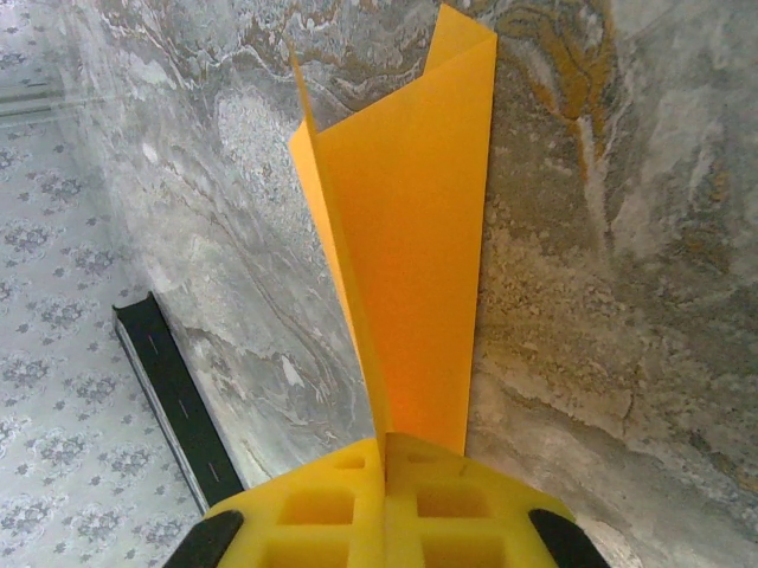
vertical gripper-frame offset to the plane at (415, 237)? Answer: 3.6cm up
How far forward until the jaws are level with the plane at (415, 237)? Answer: approximately 3.3cm
How far should the hand move laterally to line up with the plane at (415, 237)? Answer: 0.7cm to the right
